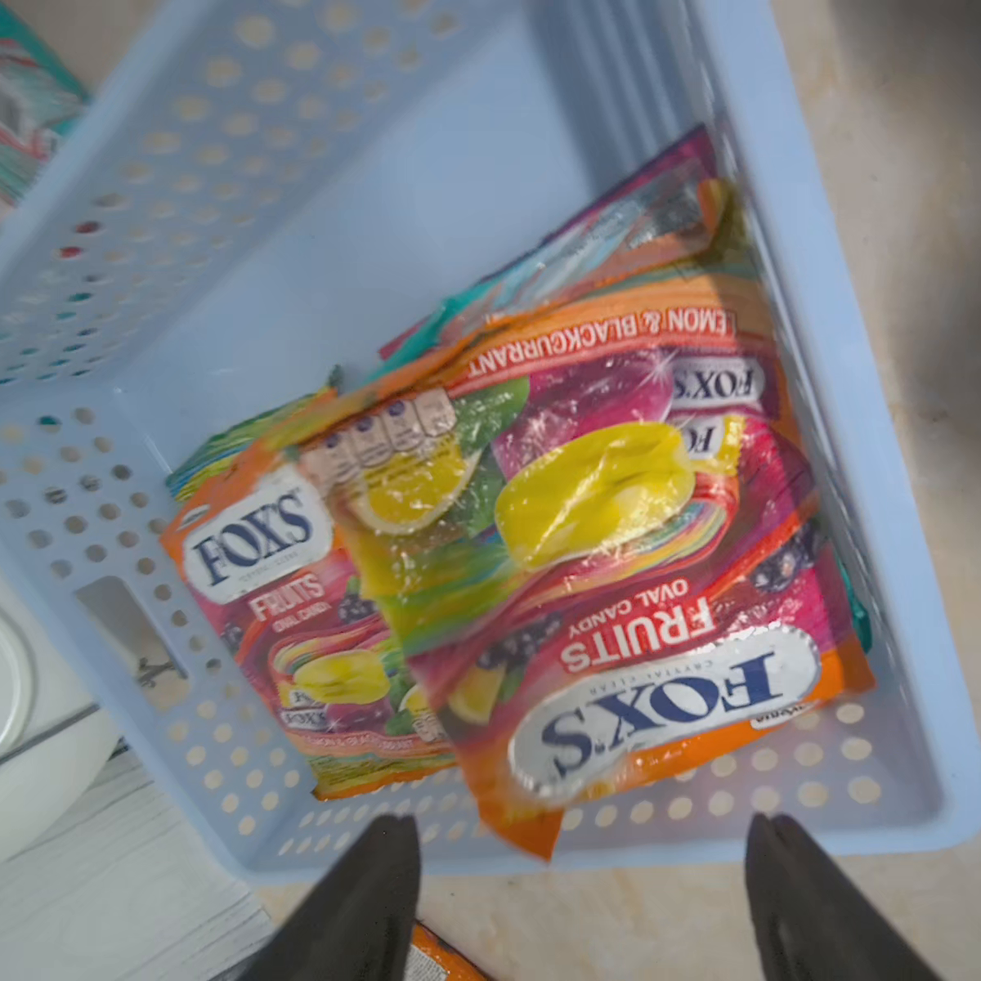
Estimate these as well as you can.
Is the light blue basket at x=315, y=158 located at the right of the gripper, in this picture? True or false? False.
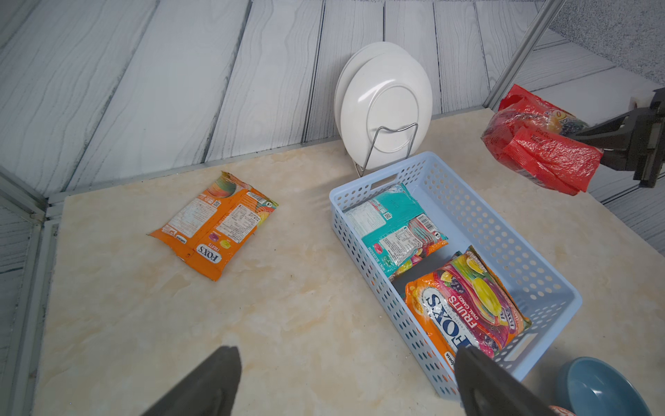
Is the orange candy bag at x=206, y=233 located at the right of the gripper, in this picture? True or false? False.
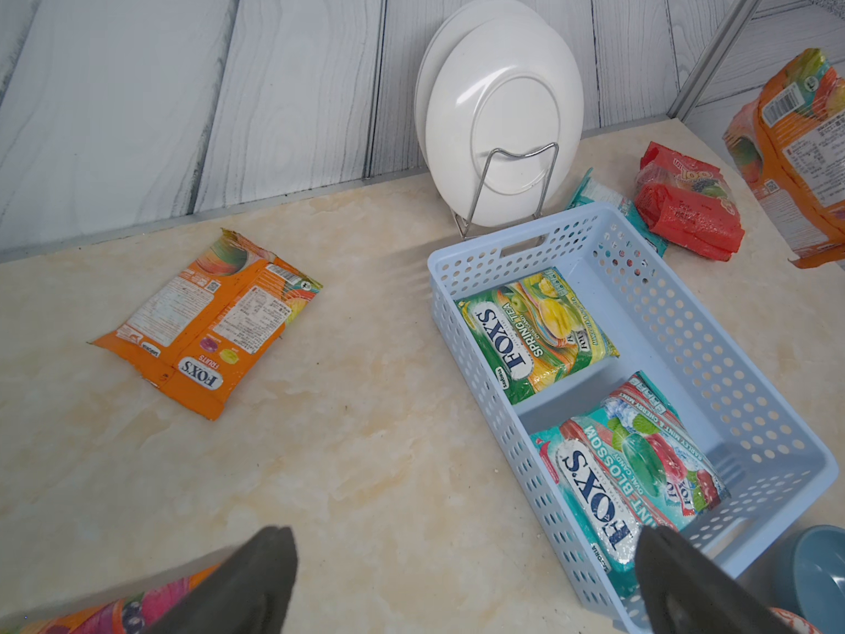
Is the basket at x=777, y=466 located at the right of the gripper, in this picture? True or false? True.
